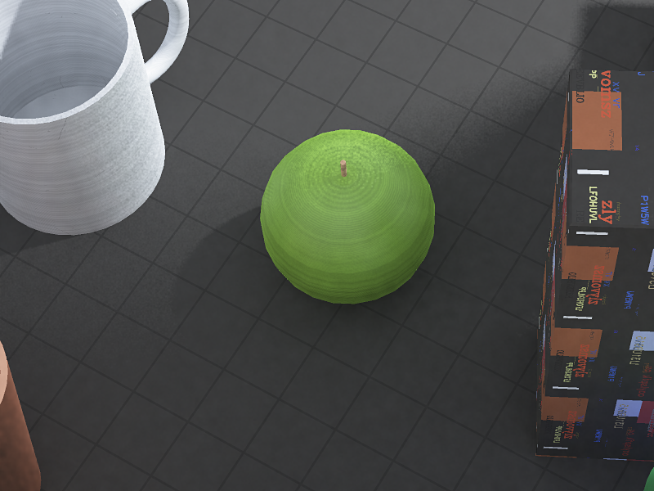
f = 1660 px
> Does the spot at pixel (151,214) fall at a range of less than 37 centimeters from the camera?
no
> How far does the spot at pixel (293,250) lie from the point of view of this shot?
about 75 centimeters
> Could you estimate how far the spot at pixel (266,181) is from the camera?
about 83 centimeters
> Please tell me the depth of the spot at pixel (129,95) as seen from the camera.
about 76 centimeters
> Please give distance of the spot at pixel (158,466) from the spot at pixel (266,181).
about 16 centimeters
